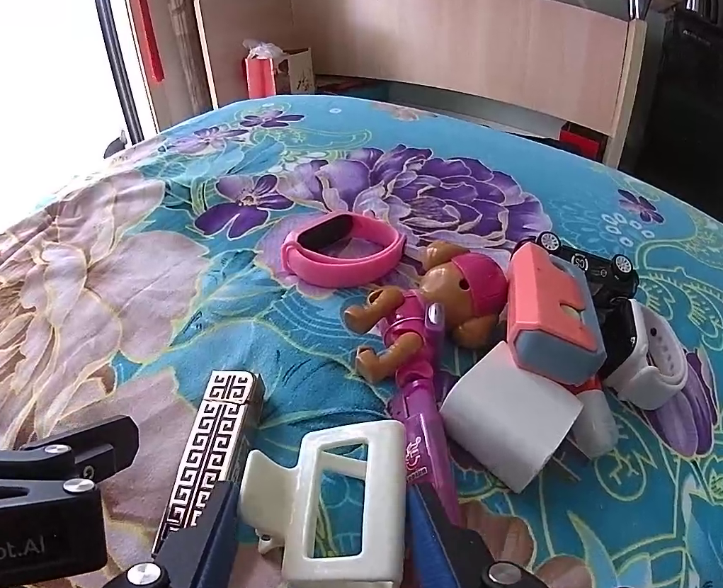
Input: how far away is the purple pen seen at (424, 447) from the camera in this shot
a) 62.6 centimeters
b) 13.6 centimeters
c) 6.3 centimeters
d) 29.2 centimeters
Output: b
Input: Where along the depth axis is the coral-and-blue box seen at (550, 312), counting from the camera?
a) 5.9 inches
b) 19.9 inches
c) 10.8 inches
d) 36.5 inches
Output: a
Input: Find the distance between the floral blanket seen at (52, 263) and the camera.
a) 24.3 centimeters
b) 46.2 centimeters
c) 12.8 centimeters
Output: a
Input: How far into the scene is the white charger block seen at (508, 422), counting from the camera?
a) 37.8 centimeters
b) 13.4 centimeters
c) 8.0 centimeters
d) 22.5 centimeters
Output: b
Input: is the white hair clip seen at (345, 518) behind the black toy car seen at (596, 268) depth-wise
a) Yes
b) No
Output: b
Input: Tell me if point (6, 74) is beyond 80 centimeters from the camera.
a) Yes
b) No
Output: a
